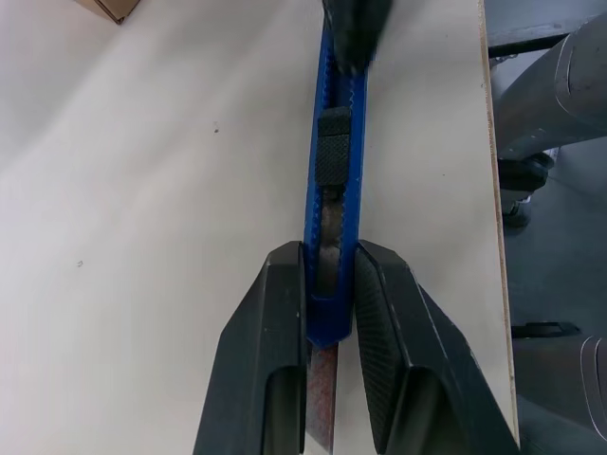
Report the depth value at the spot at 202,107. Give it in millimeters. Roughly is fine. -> 131 mm
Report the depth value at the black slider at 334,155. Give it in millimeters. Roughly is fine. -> 102 mm
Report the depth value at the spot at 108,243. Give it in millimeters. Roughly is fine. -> 128 mm
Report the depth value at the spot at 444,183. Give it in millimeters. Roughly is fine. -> 101 mm
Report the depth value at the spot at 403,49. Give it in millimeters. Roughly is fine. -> 112 mm
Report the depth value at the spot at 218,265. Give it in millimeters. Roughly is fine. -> 111 mm
